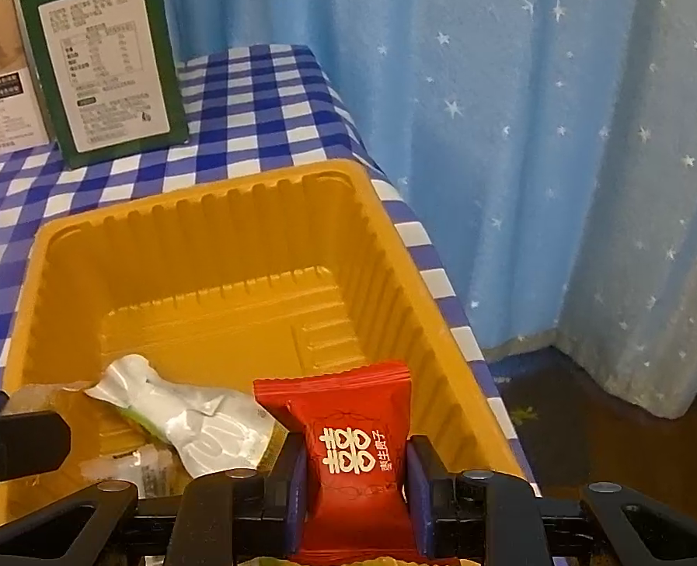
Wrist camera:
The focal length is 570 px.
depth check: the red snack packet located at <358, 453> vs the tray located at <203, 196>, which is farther The tray sits farther back.
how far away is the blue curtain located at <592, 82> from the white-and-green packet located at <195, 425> 0.786 m or so.
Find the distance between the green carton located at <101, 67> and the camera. That's 0.454 m.
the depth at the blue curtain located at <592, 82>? Approximately 0.796 m.
